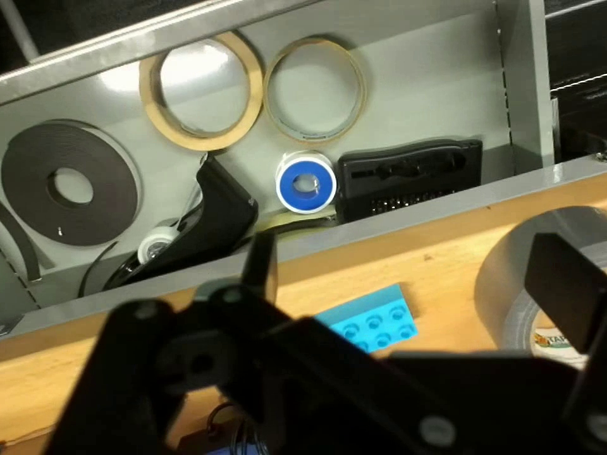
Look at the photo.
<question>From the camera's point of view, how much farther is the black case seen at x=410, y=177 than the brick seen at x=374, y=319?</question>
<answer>4.3 inches</answer>
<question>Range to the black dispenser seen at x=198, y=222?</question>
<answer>15.7 inches</answer>
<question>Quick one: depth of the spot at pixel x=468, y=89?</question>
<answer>15.4 inches</answer>
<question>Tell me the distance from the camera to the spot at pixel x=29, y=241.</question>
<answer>17.9 inches</answer>
